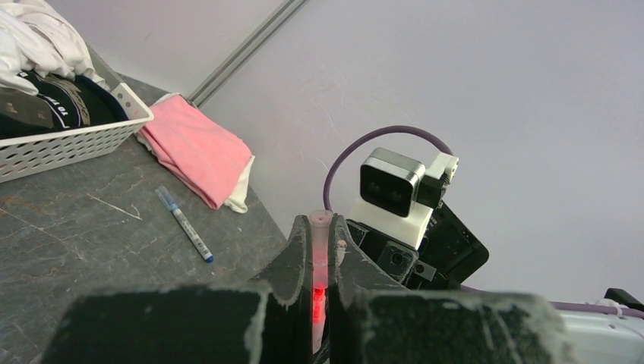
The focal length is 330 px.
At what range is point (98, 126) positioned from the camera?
0.347 metres

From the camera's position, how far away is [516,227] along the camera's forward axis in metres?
0.645

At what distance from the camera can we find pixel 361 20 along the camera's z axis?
74.6 centimetres

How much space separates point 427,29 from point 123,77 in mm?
625

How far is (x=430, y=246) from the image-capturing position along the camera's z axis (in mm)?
298

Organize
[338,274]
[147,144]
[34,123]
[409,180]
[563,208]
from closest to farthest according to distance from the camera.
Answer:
[338,274] → [409,180] → [34,123] → [147,144] → [563,208]

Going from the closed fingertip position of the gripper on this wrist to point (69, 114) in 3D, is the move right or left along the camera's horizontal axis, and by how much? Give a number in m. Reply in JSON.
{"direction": "left", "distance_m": 0.258}

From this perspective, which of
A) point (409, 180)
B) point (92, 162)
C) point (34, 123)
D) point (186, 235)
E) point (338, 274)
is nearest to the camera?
point (338, 274)

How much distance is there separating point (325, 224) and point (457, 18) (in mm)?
717

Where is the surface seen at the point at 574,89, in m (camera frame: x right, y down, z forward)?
(0.471, -0.178, 0.618)

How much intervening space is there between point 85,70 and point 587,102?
82.2 cm

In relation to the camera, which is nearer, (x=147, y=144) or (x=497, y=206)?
(x=147, y=144)

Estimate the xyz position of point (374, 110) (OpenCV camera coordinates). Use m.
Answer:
(0.105, -0.163, 0.733)

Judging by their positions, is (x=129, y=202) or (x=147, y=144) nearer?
(x=129, y=202)

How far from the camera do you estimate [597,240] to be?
23.74 inches

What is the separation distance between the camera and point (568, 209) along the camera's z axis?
2.027ft

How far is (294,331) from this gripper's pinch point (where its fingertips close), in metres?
0.101

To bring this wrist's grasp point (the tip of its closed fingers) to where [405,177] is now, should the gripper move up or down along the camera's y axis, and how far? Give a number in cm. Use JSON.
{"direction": "up", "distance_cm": 2.2}

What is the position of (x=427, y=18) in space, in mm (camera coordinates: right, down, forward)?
(216, -356, 703)

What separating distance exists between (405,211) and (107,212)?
355 millimetres

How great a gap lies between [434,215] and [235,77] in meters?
0.695

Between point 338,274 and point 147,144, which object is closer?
point 338,274

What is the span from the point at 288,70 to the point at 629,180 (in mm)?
725

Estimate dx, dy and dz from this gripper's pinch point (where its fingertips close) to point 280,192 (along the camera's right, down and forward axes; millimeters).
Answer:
(-110, 4, 641)

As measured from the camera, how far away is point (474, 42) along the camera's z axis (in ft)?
2.211

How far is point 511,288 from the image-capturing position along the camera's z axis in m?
0.646

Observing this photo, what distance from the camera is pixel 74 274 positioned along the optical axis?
1.022 ft
